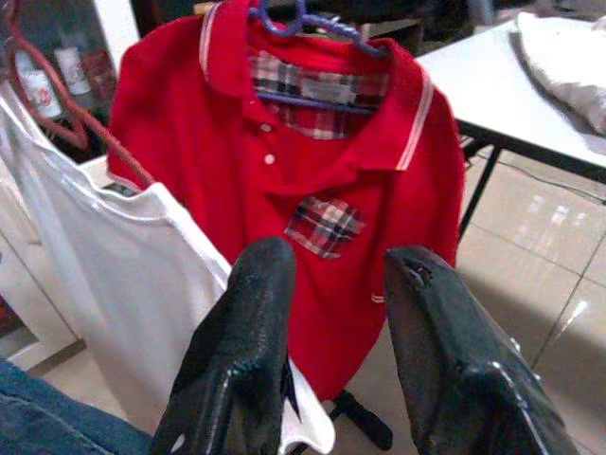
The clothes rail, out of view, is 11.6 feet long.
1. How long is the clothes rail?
11.6 feet
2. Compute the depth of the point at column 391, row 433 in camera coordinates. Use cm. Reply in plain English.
Seen from the camera, the point at column 391, row 433 lies at a depth of 86.1 cm.
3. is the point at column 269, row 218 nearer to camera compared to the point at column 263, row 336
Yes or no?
No
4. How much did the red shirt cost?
Can't tell from the photo
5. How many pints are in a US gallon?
8 pints
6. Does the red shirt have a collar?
Yes, the red shirt has a collar.
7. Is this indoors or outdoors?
Indoors
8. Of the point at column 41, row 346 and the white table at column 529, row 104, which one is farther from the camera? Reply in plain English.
Of the pair the white table at column 529, row 104 and the point at column 41, row 346, the one farther out is the point at column 41, row 346.
